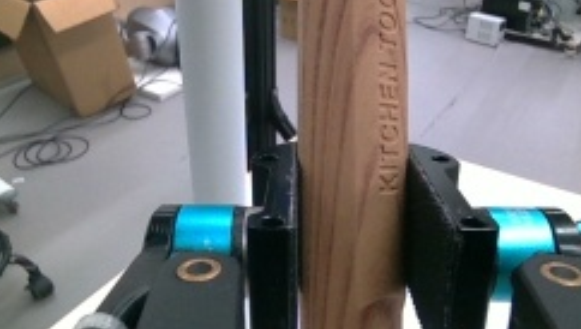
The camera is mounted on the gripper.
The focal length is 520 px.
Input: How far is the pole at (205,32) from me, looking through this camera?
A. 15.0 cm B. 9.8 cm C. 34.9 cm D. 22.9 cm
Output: A
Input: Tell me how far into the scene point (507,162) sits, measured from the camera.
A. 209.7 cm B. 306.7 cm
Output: A
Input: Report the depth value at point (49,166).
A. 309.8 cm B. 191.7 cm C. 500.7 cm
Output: B
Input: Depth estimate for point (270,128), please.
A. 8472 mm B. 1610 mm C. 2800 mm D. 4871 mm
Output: B
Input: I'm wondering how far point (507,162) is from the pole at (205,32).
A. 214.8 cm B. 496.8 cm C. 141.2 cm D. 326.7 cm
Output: A
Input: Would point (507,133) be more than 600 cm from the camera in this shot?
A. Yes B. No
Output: B
